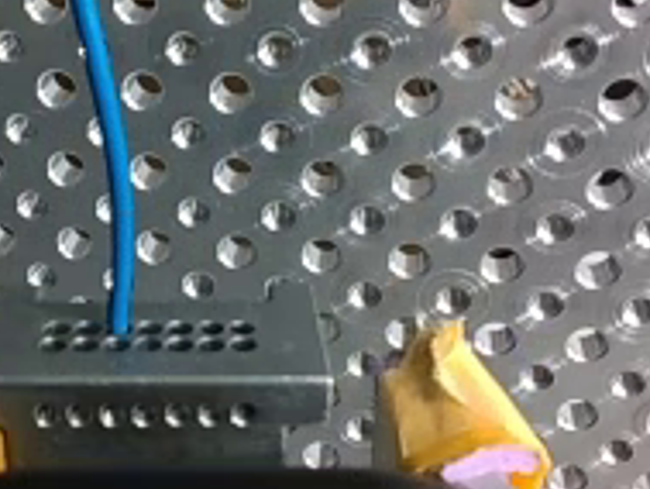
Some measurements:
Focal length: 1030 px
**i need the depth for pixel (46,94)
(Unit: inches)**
9.1

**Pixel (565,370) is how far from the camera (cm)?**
25.4

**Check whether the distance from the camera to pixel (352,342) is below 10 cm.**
no

